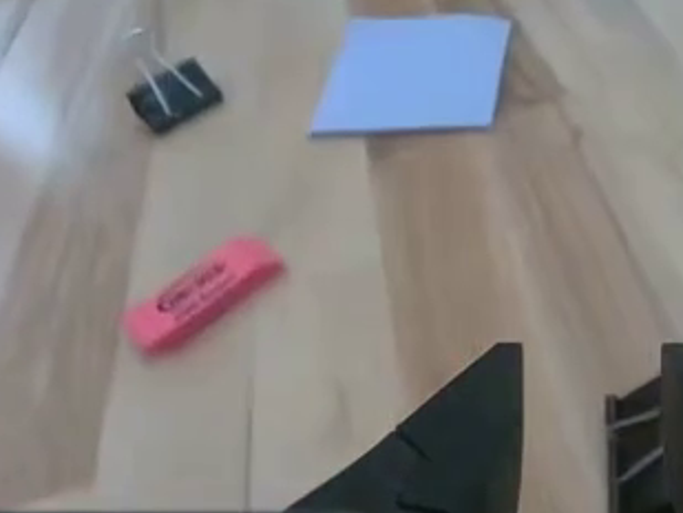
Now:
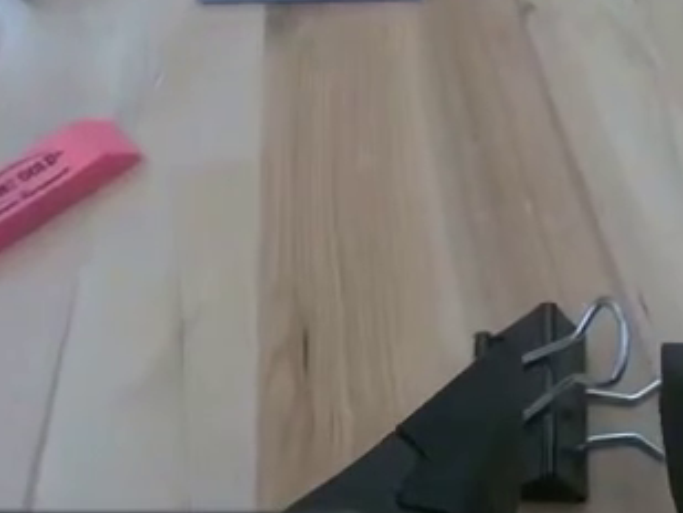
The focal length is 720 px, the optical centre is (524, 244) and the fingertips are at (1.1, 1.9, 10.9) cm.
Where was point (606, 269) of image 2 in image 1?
[669, 338]
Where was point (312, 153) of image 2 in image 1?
[424, 257]
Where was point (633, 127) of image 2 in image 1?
[675, 227]
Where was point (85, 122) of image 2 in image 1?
[240, 238]
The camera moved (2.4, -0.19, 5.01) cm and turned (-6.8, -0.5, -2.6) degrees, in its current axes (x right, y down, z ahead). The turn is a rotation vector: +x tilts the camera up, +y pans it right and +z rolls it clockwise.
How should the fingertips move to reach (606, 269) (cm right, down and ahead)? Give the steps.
Match in image 1: (669, 338)
Lens distortion: small
Corrected for the turn = (669, 338) rotated by (6.8, 0.5, 2.6) degrees = (672, 259)
Shift in x = 672 - 606 = 66 px
Pixels from centre = 672 - 524 = 148 px
Depth = (focal length * move right - pixels from centre * move ahead) / shift = (720 * 2.4 - 148 * 5.01) / 66 = (1728 - 741.48) / 66 = 986.52 / 66 = 14.9 cm
Right of the camera = (x - centre x) * depth / focal length = (606 - 524) * 14.9 / 720 = 1.7 cm
Down from the camera = (y - centre y) * depth / focal length = (269 - 244) * 14.9 / 720 = 0.5 cm
From the fingertips = (right, down, depth) - fingertips = (1.7, 0.5, 14.9) - (1.1, 1.9, 10.9) = (0.6, -1.4, 4.0) cm
Is that point where the fingertips would close? no
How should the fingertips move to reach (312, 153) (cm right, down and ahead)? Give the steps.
Match in image 1: (424, 257)
Lens distortion: small
Corrected for the turn = (424, 257) rotated by (6.8, 0.5, 2.6) degrees = (431, 167)
Shift in x = 431 - 312 = 119 px
Pixels from centre = 431 - 524 = -93 px
Depth = (focal length * move right - pixels from centre * move ahead) / shift = (720 * 2.4 - (-93) * 5.01) / 119 = (1728 - (-465.93)) / 119 = 2193.93 / 119 = 18.4 cm
Right of the camera = (x - centre x) * depth / focal length = (312 - 524) * 18.4 / 720 = -5.4 cm
Down from the camera = (y - centre y) * depth / focal length = (153 - 244) * 18.4 / 720 = -2.3 cm
From the fingertips = (right, down, depth) - fingertips = (-5.4, -2.3, 18.4) - (1.1, 1.9, 10.9) = (-6.5, -4.2, 7.5) cm
Is that point where the fingertips would close? no
